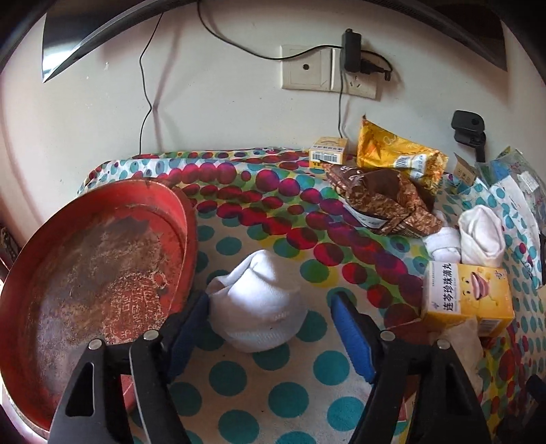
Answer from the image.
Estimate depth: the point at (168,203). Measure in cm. 21.6
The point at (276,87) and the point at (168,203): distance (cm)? 26.3
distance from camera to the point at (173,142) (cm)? 37.0
